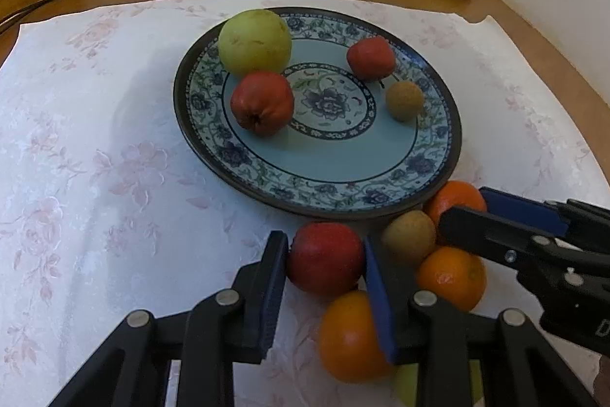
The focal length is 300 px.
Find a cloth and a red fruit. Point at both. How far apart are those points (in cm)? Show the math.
Cloth: pixel (66, 172), depth ≈ 12.0 cm
Red fruit: pixel (326, 257), depth ≈ 10.6 cm
Gap across the image ≈ 14.6 cm
Depth gap = 12.0 - 10.6 = 1.4 cm
Total distance = √(gap across the image² + depth gap²) = √(14.6² + 1.4²) = 14.7 cm
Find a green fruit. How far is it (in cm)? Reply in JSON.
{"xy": [255, 40], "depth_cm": 14.8}
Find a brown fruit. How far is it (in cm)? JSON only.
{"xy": [408, 237], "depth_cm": 12.7}
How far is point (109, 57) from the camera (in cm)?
17.1
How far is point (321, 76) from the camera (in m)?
0.195
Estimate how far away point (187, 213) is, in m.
0.130
